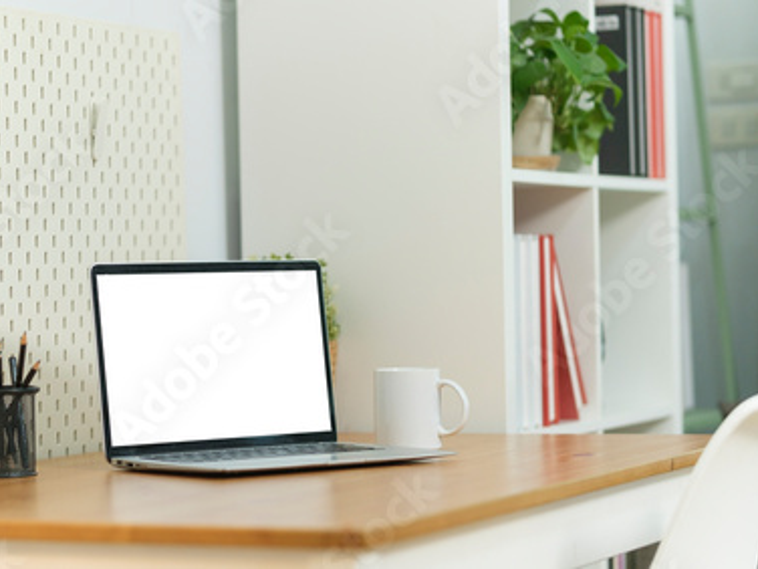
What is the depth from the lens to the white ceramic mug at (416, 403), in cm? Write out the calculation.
Edges: (373, 407), (469, 407)
Real size parallel to the image plane ≈ 12.2 cm
Apparent size = 469 − 373 = 96 px
Focal length ≈ 2190 px
Depth = focal length × real size / apparent size = 2190 × 12.2 / 96 = 278.3 cm
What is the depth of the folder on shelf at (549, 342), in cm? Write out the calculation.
Edges: (546, 235), (550, 425)
Real size parallel to the image plane ≈ 27.8 cm
Apparent size = √((550 − 546)² + (425 − 235)²) = 190 px
Depth = focal length × real size / apparent size = 2190 × 27.8 / 190 = 320.4 cm
